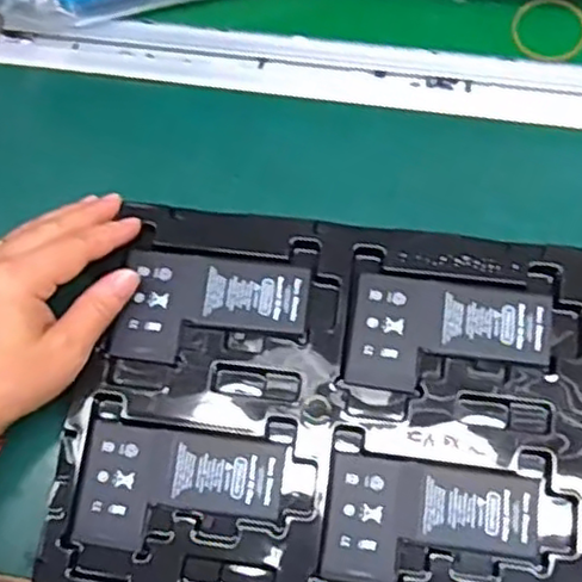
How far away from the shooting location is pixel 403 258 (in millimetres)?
427

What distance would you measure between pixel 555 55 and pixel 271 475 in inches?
12.01

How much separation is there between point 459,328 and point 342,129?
0.470 feet

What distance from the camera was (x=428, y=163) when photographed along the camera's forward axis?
46.1 cm

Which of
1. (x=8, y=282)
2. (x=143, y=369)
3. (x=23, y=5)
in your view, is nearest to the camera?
(x=8, y=282)

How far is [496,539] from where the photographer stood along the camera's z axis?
387 mm

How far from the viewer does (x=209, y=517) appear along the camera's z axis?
39.6cm

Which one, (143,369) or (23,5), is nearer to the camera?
(143,369)

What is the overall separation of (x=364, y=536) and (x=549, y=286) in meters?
0.164

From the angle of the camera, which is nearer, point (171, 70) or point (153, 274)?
point (153, 274)

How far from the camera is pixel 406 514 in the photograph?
0.392 m

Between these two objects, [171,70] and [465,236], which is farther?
[171,70]

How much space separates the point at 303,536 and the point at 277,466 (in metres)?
0.037

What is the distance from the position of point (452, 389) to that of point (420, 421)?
0.024 metres

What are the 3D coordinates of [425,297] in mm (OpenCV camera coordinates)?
(72, 4, 424)

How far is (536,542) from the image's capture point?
38.5 centimetres

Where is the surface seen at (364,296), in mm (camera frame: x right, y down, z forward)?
(40, 3, 424)

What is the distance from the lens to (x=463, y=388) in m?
0.409

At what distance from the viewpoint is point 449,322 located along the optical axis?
16.52 inches

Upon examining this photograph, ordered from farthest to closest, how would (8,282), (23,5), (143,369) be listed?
1. (23,5)
2. (143,369)
3. (8,282)

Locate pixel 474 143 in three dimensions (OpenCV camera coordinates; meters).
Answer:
(0.109, -0.088, 0.471)

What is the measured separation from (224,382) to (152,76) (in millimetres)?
211

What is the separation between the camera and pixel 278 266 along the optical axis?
0.432 metres
